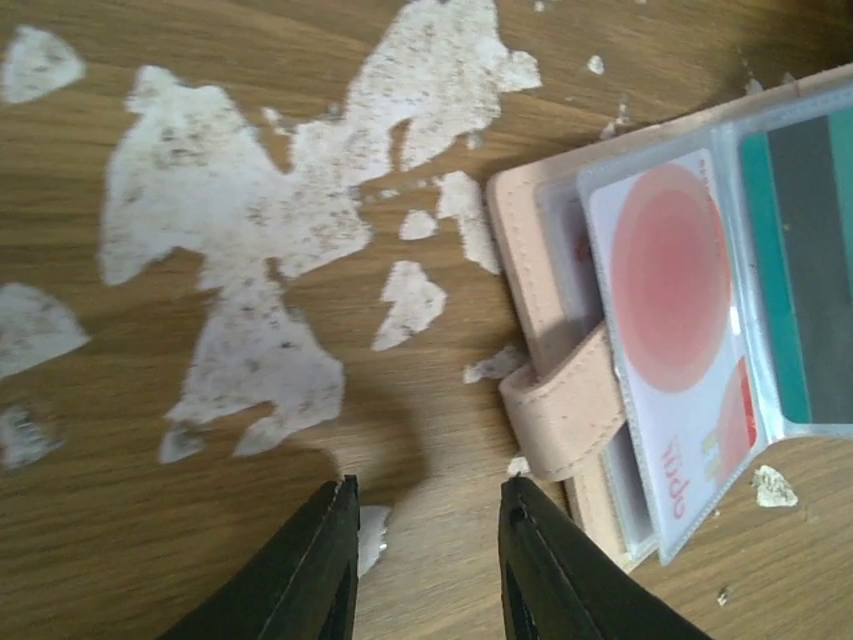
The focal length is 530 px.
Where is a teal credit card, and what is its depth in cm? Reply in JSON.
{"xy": [795, 166], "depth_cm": 12.8}
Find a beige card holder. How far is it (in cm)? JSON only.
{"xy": [564, 399], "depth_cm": 10.4}
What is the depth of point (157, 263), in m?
0.082
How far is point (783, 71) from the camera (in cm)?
16.2
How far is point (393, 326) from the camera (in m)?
0.102
